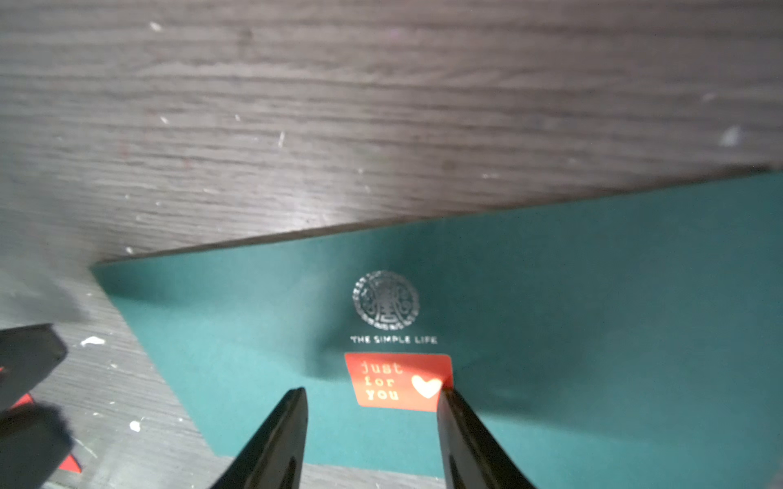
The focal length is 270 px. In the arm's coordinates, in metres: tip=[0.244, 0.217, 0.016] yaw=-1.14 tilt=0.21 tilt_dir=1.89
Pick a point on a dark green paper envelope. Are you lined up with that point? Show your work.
Dark green paper envelope: pixel (602, 311)
Where the gripper would land: (384, 390)
Error right in the image ≈ 0.059 m
Error up in the image ≈ 0.041 m
Image right, in the arm's axes = (cos(yaw), sin(yaw)) = (cos(-1.14), sin(-1.14)) = (0.418, -0.909)
Image up, in the arm's axes = (-sin(yaw), cos(yaw)) = (0.909, 0.418)
Move = error right × image right + error up × image up = 0.059 × (0.418, -0.909) + 0.041 × (0.909, 0.418) = (0.062, -0.036) m
Goal = tip + move = (0.244, 0.217) + (0.062, -0.036) = (0.306, 0.181) m
Distance to move = √(0.062² + (-0.036)²) = 0.072 m
Lined up (within 0.02 m)? 0.072 ≥ 0.02, so no
